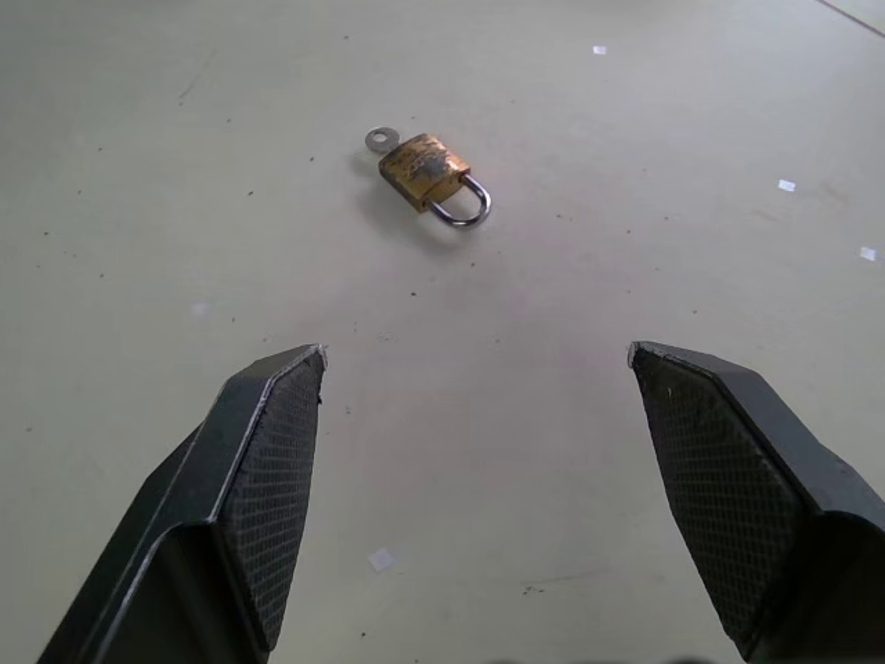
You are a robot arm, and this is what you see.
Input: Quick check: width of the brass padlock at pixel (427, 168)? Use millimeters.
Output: 21 millimeters
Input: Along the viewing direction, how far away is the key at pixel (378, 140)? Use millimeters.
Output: 192 millimeters
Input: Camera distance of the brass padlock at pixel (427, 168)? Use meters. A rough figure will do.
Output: 0.17 meters
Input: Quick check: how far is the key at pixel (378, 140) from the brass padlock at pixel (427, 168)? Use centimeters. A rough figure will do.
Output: 3 centimeters
